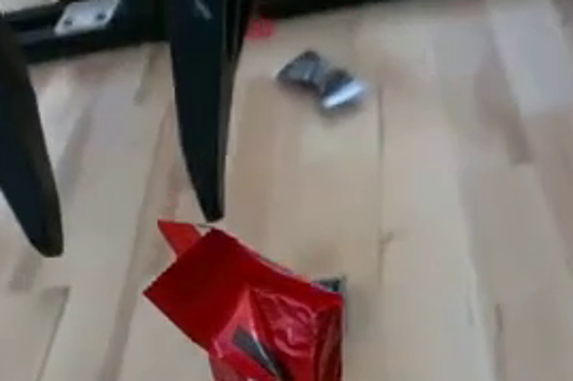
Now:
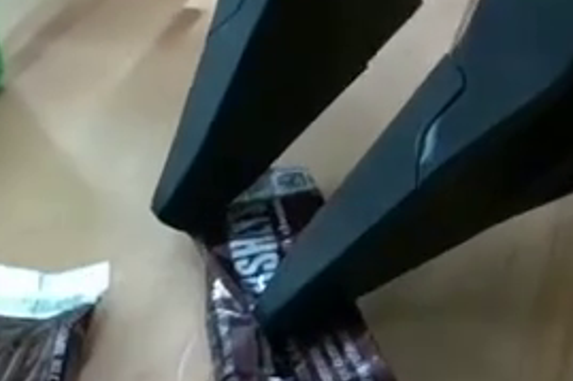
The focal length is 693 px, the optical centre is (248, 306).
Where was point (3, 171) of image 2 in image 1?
out of view
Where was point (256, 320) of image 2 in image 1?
moved
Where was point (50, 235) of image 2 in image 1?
out of view
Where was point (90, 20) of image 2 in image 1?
out of view
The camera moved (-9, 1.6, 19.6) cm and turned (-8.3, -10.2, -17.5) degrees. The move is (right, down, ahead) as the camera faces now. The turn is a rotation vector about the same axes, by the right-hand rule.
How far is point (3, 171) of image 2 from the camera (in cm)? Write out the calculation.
In image 1: out of view, so can't triangulate
Estimated depth ≈ 17.8 cm
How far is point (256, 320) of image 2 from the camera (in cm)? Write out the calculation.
In image 1: it moved, so can't triangulate
Estimated depth ≈ 12.4 cm
